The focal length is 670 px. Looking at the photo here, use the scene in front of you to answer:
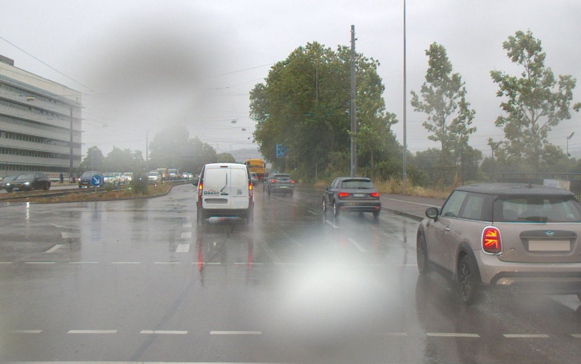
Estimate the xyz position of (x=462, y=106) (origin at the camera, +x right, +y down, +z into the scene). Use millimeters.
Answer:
(9669, -4067, 37482)

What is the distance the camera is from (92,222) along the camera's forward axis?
113ft

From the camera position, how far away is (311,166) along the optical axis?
69544 mm

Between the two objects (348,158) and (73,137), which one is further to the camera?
(348,158)

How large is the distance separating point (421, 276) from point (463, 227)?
1.97 m

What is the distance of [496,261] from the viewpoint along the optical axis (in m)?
7.40

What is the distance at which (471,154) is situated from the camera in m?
37.0

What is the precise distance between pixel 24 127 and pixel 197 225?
57.5 feet

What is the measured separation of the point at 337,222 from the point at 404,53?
71.1 feet

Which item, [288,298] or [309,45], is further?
[309,45]

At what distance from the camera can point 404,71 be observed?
1579 inches

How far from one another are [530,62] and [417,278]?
1873 cm

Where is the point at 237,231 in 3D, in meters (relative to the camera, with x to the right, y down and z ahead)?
(-1.57, 1.37, 19.68)

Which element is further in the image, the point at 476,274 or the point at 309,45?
the point at 309,45

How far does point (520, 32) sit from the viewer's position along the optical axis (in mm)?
26816

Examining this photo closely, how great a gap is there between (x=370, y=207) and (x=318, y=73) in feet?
150

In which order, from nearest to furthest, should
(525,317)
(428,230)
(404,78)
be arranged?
(525,317), (428,230), (404,78)

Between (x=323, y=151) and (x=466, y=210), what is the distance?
55.8m

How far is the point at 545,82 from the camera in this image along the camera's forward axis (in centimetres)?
2517

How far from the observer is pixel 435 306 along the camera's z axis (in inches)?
302

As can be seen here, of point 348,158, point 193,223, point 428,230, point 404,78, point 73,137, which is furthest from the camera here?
point 348,158

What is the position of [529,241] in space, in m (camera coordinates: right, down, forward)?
(2.64, 0.62, 7.37)

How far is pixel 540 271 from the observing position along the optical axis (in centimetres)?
728
